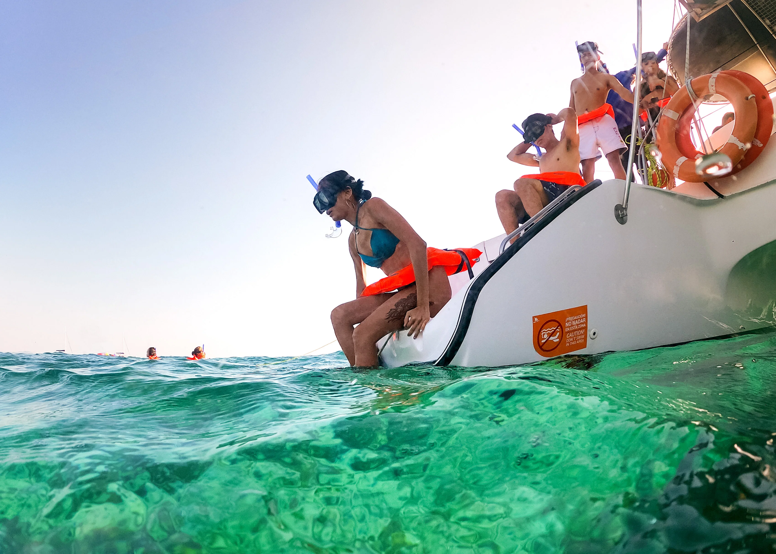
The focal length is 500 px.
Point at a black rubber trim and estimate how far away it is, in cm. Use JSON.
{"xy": [497, 266], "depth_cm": 264.4}
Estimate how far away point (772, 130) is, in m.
3.03
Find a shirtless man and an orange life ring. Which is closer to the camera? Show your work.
Shirtless man: pixel (597, 112), depth ≈ 480.5 cm
Orange life ring: pixel (685, 111), depth ≈ 341.4 cm
Compare the depths: 341.4 < 480.5
Answer: orange life ring
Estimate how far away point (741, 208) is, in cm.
305.2
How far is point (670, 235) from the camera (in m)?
2.96
